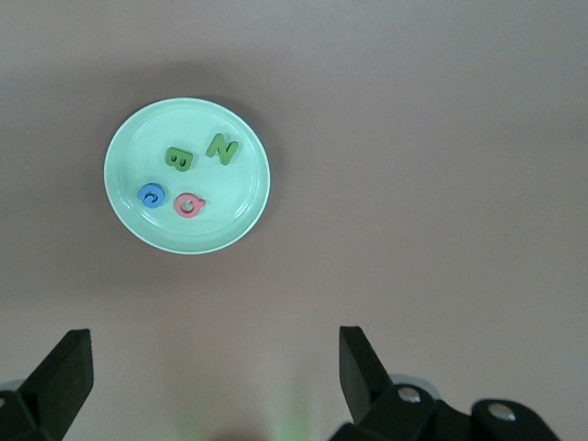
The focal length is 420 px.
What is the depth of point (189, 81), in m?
0.486
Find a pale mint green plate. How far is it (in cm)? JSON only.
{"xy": [183, 124], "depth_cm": 50.0}
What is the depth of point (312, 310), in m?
0.594
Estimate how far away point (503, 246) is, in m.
0.560
